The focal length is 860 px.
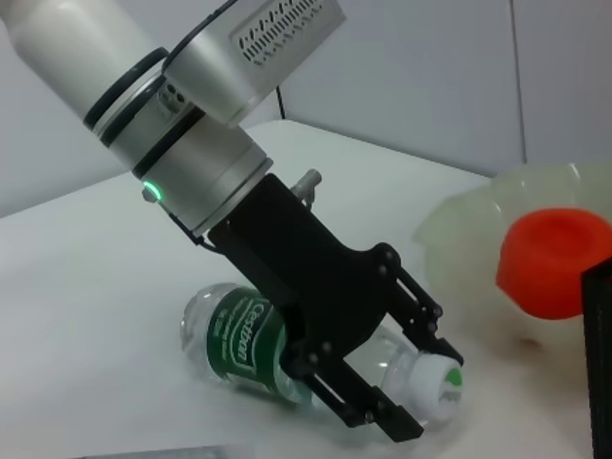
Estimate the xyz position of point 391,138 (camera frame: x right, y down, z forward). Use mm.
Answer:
(90, -96, 902)

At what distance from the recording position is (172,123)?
0.402 metres

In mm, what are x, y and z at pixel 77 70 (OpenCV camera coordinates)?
(-110, -77, 406)

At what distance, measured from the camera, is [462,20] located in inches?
29.30

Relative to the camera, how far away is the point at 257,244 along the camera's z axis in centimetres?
41.4

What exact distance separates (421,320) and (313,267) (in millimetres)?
74

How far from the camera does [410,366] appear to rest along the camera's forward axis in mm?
465

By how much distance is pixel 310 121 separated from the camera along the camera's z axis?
40.67 inches

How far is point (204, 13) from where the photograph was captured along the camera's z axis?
0.986 m

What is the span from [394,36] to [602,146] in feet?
0.810

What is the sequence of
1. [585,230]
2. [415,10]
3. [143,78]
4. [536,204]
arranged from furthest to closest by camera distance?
1. [415,10]
2. [536,204]
3. [585,230]
4. [143,78]

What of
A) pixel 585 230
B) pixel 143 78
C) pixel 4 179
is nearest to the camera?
pixel 143 78

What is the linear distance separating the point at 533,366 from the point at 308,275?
17.5 centimetres

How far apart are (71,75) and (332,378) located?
195 millimetres

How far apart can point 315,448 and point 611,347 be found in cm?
17.5

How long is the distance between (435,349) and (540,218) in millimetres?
132

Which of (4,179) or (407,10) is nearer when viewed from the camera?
(407,10)

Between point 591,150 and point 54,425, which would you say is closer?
point 54,425

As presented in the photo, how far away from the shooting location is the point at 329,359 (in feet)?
1.380

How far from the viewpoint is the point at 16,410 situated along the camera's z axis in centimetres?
56.8

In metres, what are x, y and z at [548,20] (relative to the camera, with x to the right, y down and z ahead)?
(0.185, -0.160, 0.666)

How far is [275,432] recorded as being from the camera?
19.73 inches
